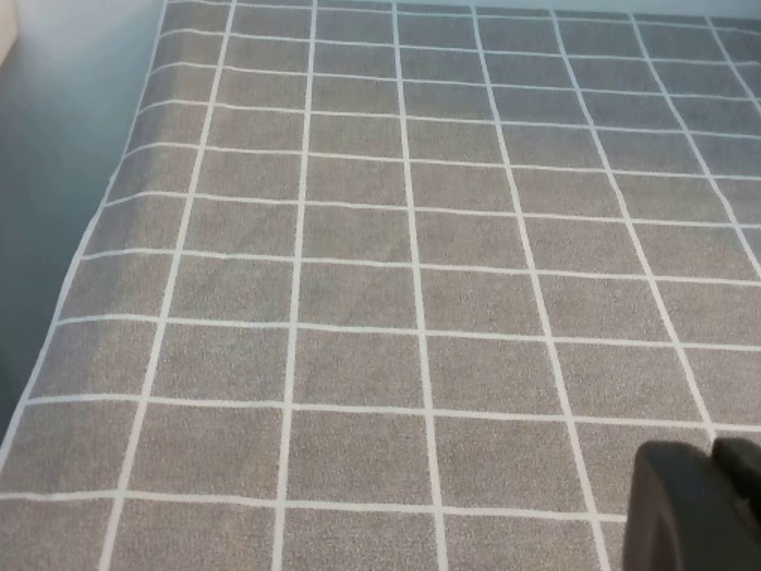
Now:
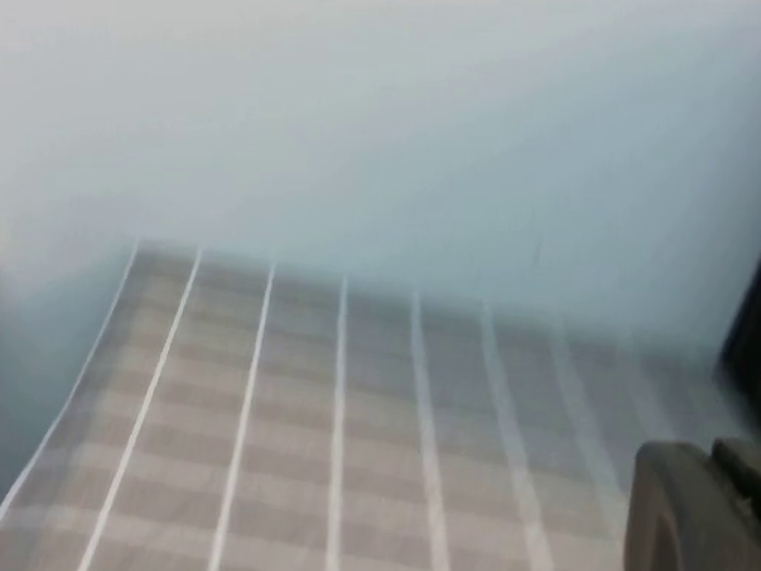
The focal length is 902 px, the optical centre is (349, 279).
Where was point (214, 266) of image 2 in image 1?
[253, 4]
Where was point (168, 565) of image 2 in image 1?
[246, 301]
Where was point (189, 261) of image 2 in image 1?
[225, 5]
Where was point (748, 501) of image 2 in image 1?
on the gripper
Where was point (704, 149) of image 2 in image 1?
out of view
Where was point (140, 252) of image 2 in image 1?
[171, 5]
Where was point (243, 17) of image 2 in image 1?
out of view
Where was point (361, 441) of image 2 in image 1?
[429, 164]
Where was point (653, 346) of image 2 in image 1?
[743, 29]
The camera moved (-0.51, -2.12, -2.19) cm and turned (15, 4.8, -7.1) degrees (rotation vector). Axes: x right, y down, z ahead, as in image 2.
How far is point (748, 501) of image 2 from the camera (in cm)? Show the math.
Match in image 1: it moves with the camera, so can't triangulate
Estimated depth ≈ 9.4 cm
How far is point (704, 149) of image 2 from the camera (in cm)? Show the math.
Match in image 1: out of view, so can't triangulate
Estimated depth ≈ 60.0 cm
